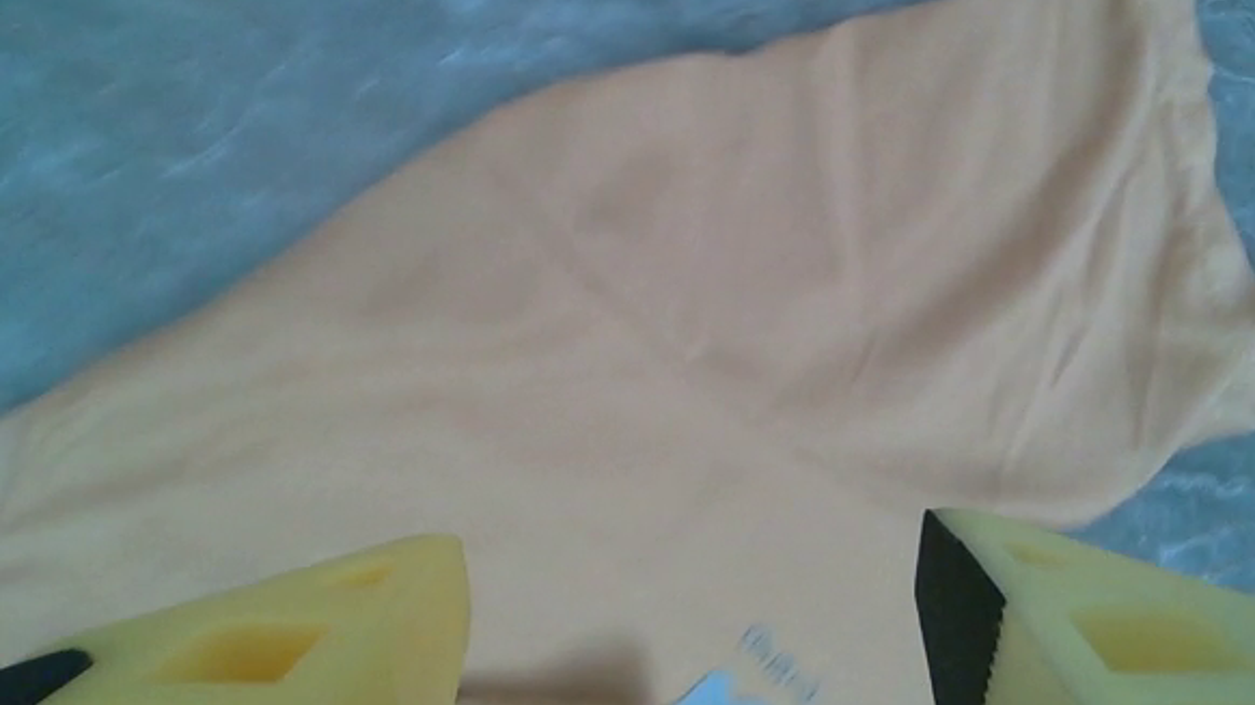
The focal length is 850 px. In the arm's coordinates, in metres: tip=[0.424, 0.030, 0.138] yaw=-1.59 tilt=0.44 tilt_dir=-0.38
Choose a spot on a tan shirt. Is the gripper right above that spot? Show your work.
Tan shirt: at (673, 335)
Where the gripper would land: (615, 359)
Offset right in the image ≈ 0.015 m
Offset up in the image ≈ 0.005 m
Image right, in the arm's axes = (cos(yaw), sin(yaw)) = (cos(-1.59), sin(-1.59)) = (-0.019, -1.000)
Image up, in the arm's axes = (-sin(yaw), cos(yaw)) = (1.000, -0.019)
Move = offset right × image right + offset up × image up = 0.015 × (-0.019, -1.000) + 0.005 × (1.000, -0.019) = (0.005, -0.015) m
Target = tip + move = (0.424, 0.030) + (0.005, -0.015) = (0.429, 0.015) m
Length of the move = √(0.005² + (-0.015)²) = 0.016 m
Lined up (within 0.02 m)? 0.016 < 0.02, so yes
